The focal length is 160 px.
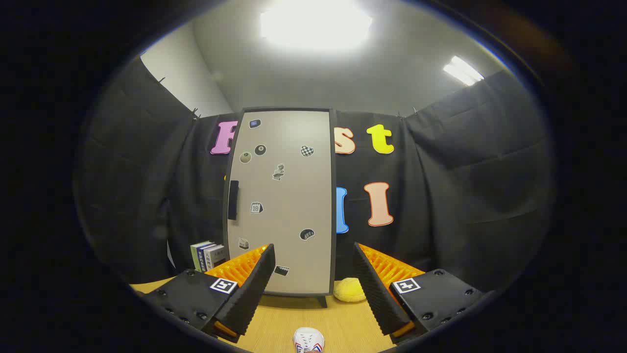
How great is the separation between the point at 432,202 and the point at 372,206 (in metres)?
0.38

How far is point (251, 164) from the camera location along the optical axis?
0.53m

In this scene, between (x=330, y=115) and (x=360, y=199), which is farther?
(x=360, y=199)

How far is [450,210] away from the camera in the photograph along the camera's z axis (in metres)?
0.67

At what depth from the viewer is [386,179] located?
3.065ft

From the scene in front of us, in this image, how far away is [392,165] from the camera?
37.33 inches

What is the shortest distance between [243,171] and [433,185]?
994 mm

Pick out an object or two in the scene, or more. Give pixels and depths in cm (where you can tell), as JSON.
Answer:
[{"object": "dark handle", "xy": [232, 199], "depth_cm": 49.6}, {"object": "small white shoe", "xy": [308, 340]}, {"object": "shoe cabinet", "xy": [284, 196], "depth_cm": 52.1}, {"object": "table", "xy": [274, 323]}]

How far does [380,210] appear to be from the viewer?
0.90 metres

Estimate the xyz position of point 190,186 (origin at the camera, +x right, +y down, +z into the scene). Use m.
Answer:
(-0.912, 0.026, 0.890)

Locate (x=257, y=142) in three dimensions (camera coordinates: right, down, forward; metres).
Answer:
(-0.222, -0.172, 0.550)

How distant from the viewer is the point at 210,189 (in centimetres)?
89.8

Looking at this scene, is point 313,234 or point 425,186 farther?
point 425,186

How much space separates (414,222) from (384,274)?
2.988 feet

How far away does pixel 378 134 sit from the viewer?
101.2cm

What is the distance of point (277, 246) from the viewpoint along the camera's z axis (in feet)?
1.61

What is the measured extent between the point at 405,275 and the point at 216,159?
1.18 m
